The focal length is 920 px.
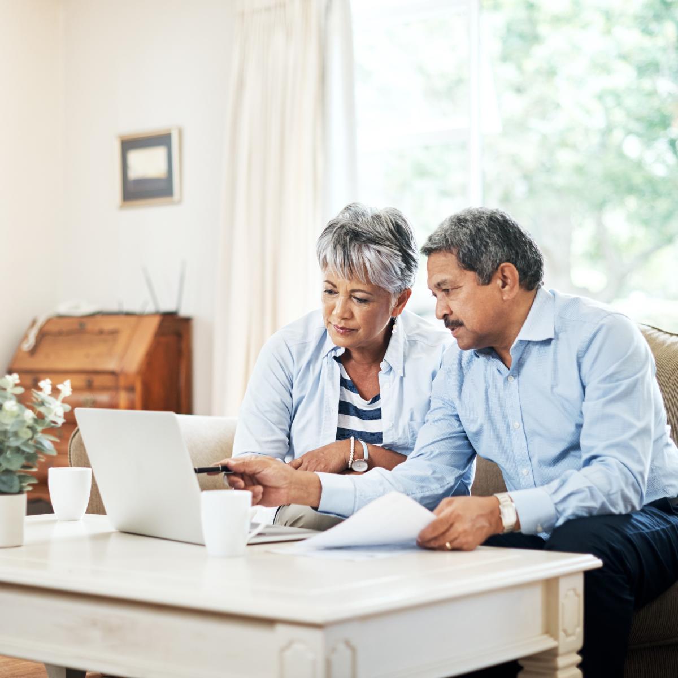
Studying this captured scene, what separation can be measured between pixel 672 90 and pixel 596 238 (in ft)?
3.07

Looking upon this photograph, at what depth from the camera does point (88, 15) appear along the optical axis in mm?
4562

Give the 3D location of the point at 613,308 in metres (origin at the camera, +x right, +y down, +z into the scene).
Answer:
(0.53, -0.06, 1.78)

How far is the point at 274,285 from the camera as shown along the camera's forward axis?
3.92 m

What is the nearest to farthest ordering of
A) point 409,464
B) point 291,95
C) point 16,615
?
point 16,615 < point 409,464 < point 291,95

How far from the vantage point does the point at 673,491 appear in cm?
171

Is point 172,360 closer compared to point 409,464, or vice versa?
point 409,464

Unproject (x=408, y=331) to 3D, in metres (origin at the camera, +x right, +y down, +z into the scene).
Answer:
(0.16, -0.02, 2.18)

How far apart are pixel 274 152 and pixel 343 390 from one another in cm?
205

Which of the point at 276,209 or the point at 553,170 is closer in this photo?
the point at 276,209

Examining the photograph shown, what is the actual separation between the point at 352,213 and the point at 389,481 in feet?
2.13

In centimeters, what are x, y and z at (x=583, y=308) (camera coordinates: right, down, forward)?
(46, -6, 173)

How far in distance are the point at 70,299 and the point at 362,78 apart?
5.94ft

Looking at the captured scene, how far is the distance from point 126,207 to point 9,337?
2.71ft

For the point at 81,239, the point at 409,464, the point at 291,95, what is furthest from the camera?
the point at 81,239

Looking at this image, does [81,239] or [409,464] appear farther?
[81,239]

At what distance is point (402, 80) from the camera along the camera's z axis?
421cm

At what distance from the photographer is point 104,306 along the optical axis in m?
4.50

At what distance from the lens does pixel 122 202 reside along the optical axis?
4441 mm

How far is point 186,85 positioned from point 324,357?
2589 mm

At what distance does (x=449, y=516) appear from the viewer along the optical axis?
1.37m

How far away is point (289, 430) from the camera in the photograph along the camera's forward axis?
2109mm

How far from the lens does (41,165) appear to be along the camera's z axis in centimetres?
452
